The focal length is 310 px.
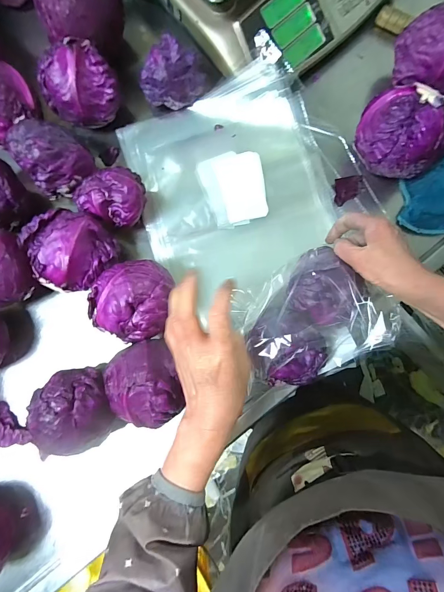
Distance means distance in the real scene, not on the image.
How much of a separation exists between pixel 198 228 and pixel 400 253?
270 millimetres

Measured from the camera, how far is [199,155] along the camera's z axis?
0.479 metres

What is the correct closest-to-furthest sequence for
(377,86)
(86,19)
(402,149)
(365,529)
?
(365,529) < (402,149) < (86,19) < (377,86)

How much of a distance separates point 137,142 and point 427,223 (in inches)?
17.89

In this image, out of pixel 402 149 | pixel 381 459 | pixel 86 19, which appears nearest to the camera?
pixel 381 459

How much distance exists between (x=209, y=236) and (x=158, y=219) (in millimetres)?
81

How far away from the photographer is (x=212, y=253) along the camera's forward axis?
18.65 inches

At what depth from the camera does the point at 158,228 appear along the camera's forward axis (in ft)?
1.542

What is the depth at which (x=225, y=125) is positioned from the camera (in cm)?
49.0

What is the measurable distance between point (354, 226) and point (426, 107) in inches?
7.03

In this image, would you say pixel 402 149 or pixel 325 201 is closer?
pixel 402 149

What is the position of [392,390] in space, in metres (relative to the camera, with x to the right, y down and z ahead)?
(0.639, 0.353, 1.176)

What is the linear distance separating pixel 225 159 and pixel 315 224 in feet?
0.548

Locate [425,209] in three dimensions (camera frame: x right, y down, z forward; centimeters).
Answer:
(29.4, -12.4, 45.3)

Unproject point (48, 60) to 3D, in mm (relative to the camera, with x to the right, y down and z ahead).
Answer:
(-237, -322, 428)

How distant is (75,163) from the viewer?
1.387 feet

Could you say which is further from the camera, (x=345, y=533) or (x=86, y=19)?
(x=86, y=19)

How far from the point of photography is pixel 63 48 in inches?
16.47

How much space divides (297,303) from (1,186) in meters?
0.418

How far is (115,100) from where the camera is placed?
18.54 inches

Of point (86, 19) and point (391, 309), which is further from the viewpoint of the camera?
point (86, 19)

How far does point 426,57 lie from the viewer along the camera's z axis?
420mm

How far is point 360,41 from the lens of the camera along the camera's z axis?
0.532 metres
